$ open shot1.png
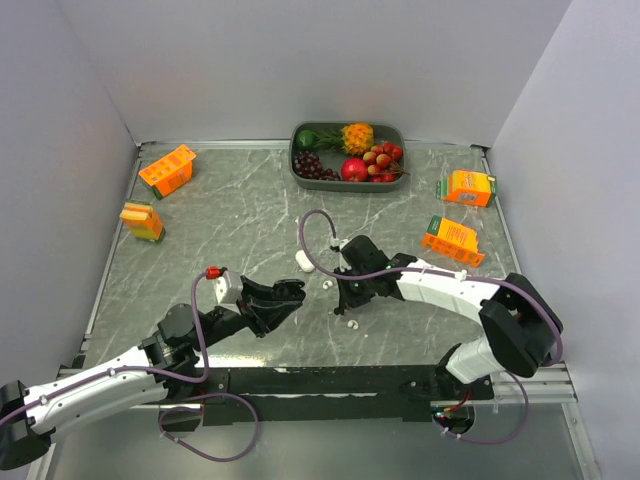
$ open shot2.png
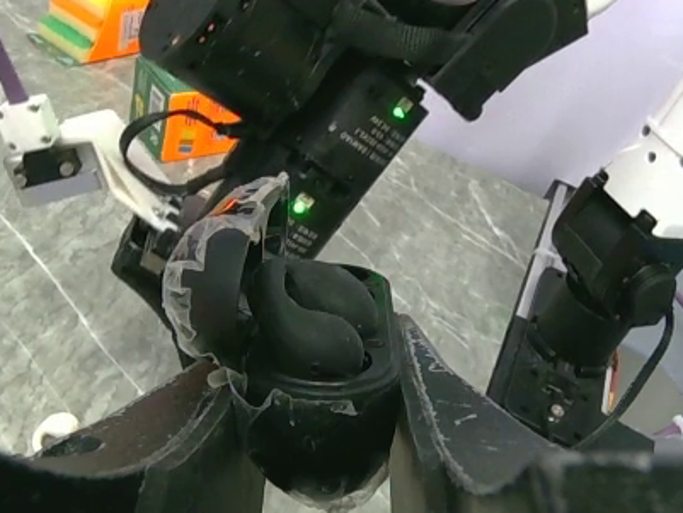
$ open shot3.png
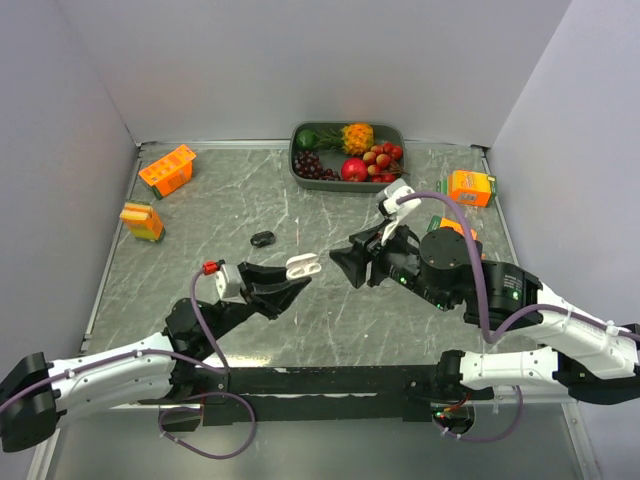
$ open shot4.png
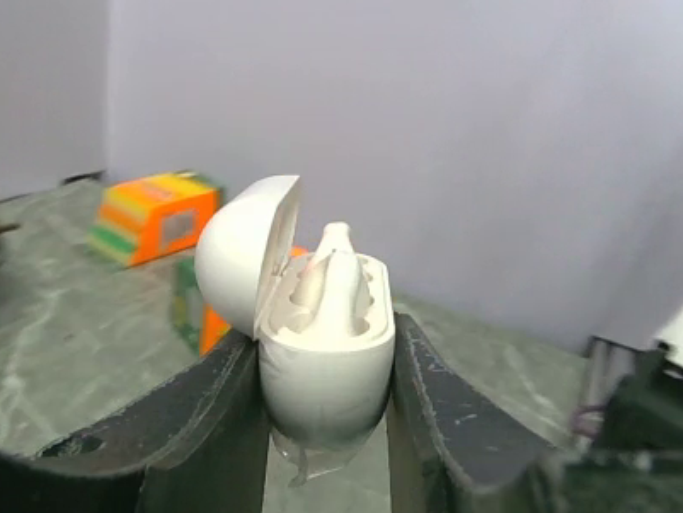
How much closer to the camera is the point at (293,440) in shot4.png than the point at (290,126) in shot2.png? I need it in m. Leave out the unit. 0.163
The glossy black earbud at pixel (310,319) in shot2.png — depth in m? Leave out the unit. 0.099
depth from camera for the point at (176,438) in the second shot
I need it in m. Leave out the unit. 0.080
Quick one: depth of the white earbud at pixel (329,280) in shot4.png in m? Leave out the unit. 0.116
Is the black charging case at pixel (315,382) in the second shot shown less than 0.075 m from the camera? no
